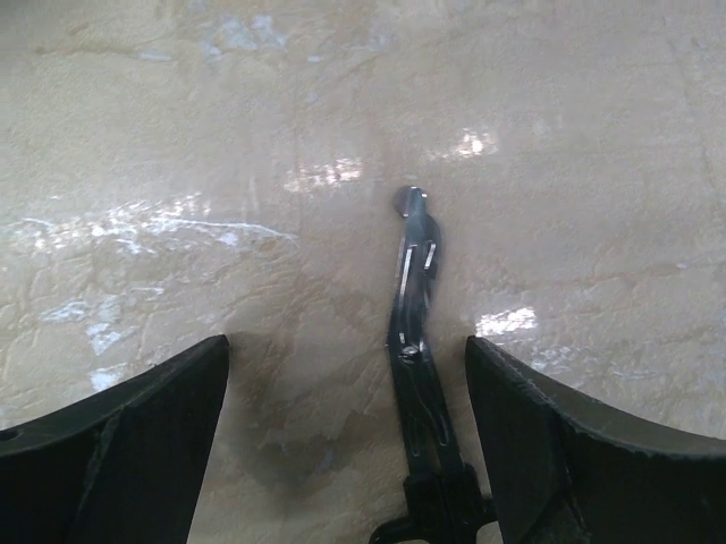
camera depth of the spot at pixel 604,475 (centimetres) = 6.3
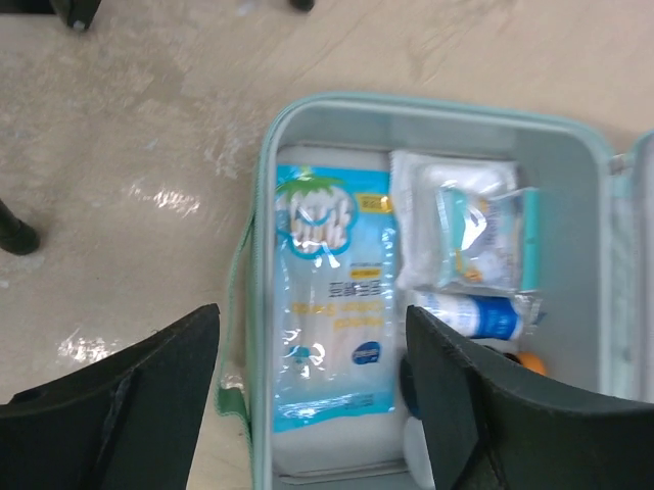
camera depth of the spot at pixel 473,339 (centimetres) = 28.8
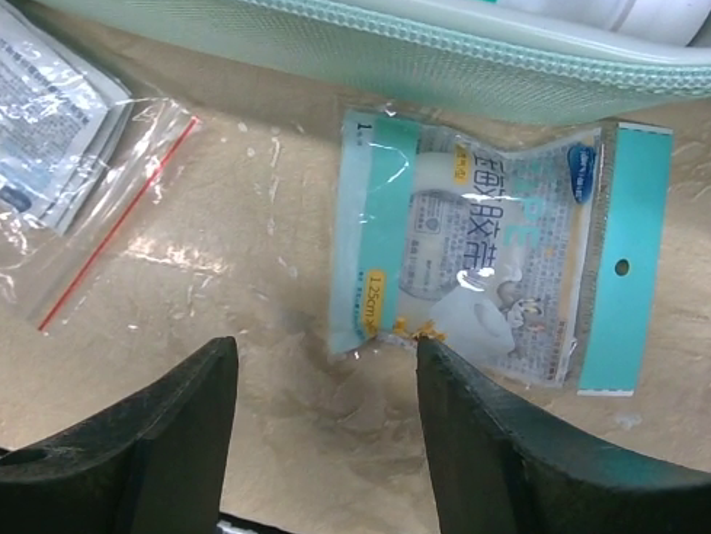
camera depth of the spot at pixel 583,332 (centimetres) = 17.7
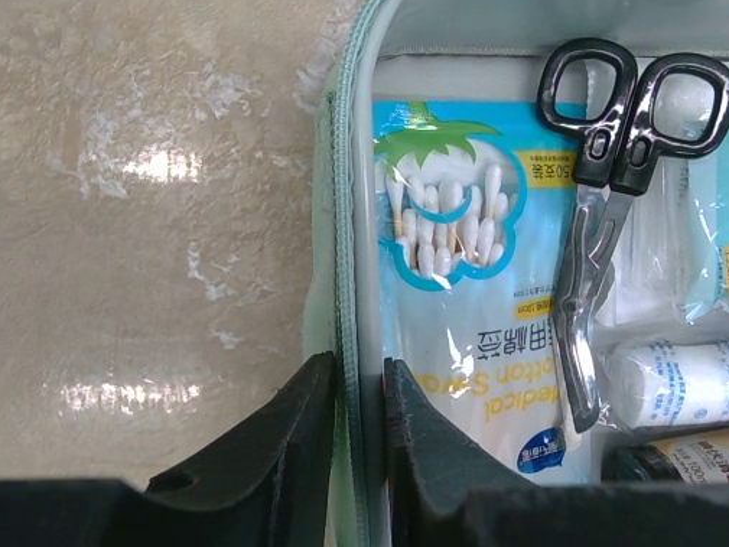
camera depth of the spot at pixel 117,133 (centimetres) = 19.2
